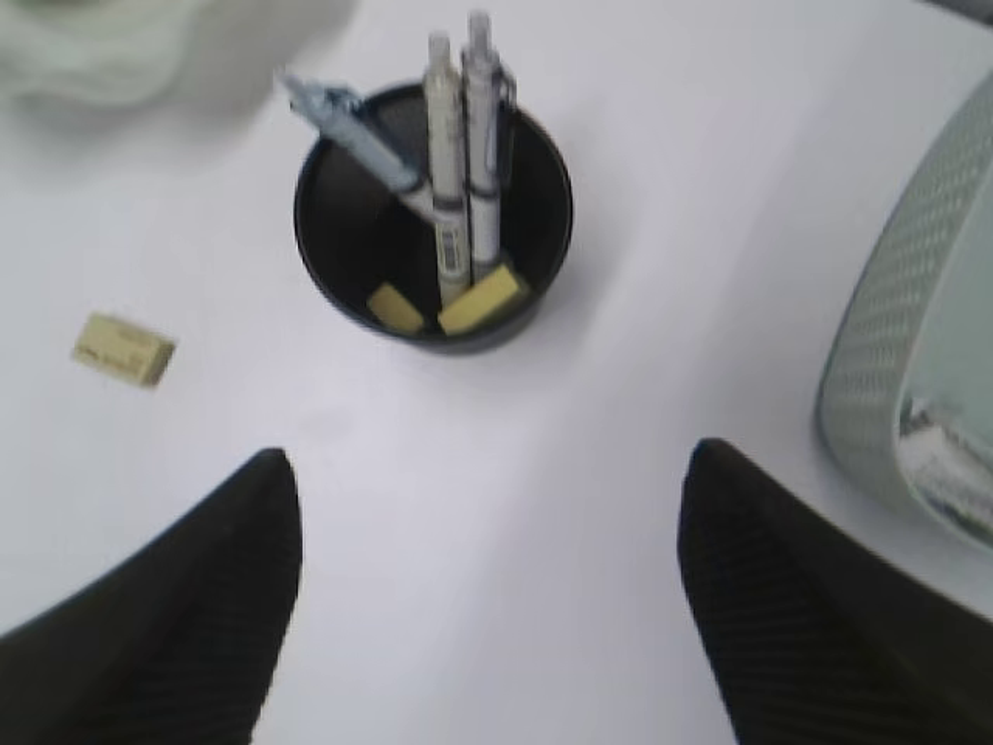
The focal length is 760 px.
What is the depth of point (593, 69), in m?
0.32
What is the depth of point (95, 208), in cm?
32.4
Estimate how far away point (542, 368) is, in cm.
30.7
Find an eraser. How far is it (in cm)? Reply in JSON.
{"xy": [121, 349], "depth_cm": 30.5}
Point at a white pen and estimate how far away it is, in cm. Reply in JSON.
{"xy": [442, 81], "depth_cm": 20.2}
